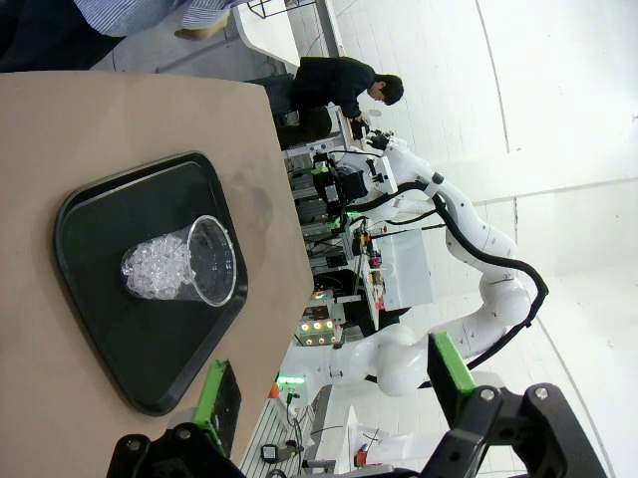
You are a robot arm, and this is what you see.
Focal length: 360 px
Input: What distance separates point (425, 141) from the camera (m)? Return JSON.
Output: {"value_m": 3.911}
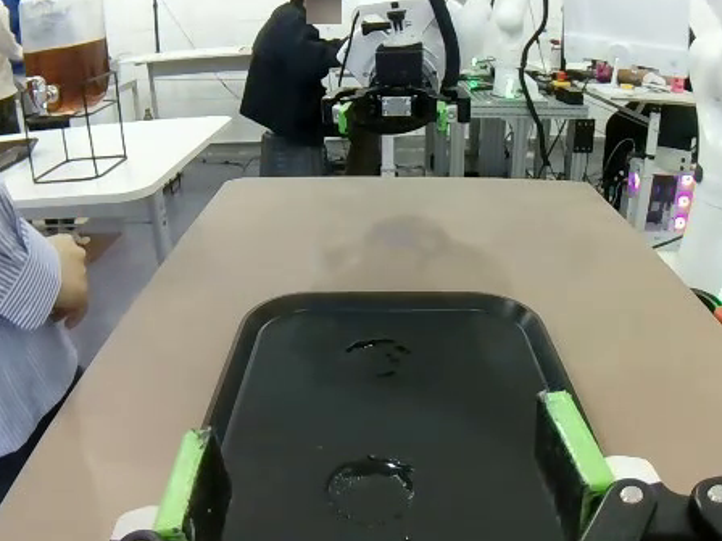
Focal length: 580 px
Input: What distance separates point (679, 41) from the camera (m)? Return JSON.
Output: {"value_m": 2.135}
